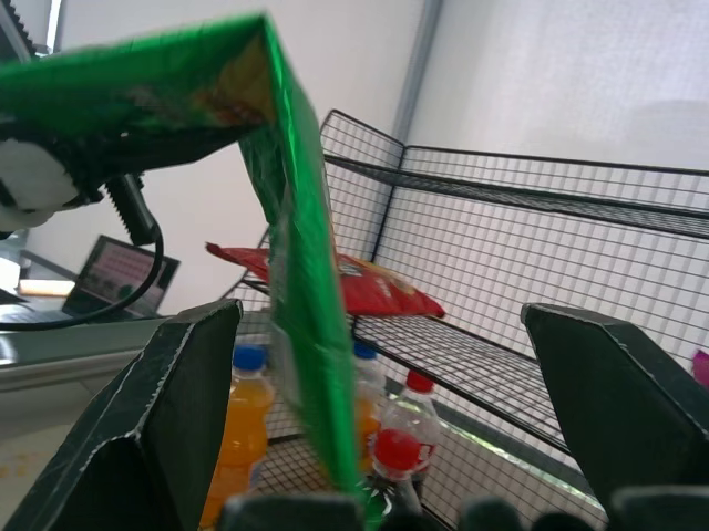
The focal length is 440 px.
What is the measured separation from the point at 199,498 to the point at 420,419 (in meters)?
0.355

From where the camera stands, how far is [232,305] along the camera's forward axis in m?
0.094

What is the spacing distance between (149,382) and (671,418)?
76 millimetres

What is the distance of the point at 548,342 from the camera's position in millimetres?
95

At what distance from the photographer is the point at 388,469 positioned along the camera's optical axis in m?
0.317

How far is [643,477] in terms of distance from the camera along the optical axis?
66mm

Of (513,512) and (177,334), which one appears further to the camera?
(177,334)

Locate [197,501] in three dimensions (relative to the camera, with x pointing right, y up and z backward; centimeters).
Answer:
(-2.6, -4.0, -7.2)

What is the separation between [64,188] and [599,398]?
0.750 feet

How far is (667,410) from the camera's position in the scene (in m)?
0.061

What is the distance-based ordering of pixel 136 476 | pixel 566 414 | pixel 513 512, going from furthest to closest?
pixel 566 414
pixel 136 476
pixel 513 512

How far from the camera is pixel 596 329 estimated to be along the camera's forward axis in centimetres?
7.7

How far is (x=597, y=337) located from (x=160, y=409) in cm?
7.3

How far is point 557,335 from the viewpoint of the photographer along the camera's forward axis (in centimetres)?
9.1

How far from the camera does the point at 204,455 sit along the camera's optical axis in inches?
3.01

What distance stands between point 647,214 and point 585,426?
0.262m

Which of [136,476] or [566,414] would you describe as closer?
[136,476]

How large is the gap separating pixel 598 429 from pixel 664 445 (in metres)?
0.014

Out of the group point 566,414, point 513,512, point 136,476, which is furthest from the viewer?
point 566,414

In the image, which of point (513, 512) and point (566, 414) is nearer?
point (513, 512)

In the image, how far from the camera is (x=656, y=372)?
65 millimetres

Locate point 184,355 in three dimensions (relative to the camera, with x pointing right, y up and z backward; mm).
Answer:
(-27, -15, -71)

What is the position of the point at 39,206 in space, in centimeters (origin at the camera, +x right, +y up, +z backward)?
(-14.9, 2.7, -20.5)
